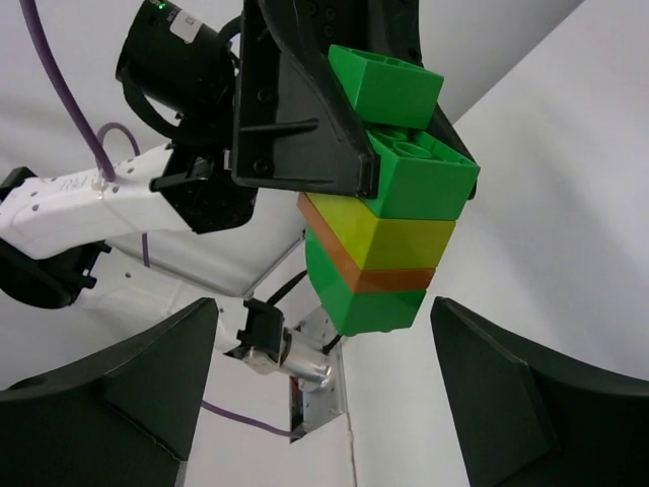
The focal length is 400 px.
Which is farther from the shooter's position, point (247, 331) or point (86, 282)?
point (247, 331)

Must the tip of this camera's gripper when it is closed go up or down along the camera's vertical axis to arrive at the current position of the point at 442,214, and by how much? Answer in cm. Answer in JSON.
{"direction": "up", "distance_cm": 3.2}

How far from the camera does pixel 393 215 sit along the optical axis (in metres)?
0.12

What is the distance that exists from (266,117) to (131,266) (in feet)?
1.19

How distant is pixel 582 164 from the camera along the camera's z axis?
0.42 metres

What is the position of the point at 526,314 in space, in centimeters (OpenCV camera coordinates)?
(19.6, 6.6, 39.9)

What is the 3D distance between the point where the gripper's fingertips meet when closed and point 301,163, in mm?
54

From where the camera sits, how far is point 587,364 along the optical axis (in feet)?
0.27

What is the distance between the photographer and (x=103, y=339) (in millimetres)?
1155

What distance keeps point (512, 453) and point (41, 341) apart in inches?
54.73

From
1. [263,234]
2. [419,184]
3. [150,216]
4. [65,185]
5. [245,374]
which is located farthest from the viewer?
[263,234]

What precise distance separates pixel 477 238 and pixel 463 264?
1.39 inches

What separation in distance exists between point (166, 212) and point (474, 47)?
0.56 meters

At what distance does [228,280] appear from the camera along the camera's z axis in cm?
100.9

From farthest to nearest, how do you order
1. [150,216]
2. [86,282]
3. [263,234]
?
1. [263,234]
2. [86,282]
3. [150,216]

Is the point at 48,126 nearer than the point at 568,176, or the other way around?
the point at 568,176

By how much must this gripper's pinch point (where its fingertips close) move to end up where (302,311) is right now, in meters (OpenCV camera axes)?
(-0.051, 0.095, 0.583)

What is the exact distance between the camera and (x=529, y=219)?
0.44 m

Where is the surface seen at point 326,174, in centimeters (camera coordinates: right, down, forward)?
(-0.2, -2.5, 13.3)

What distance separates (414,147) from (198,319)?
3.47 inches

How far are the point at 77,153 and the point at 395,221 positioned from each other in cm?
79.3

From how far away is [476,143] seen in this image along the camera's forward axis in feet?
1.86

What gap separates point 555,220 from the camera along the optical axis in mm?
418

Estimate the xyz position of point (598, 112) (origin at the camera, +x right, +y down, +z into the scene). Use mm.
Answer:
(291, -149, 431)

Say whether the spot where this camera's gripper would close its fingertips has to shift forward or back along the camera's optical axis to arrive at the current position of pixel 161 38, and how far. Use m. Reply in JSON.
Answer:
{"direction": "forward", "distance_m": 0.072}

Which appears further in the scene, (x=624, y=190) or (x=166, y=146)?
(x=624, y=190)

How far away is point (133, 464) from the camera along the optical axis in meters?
0.08
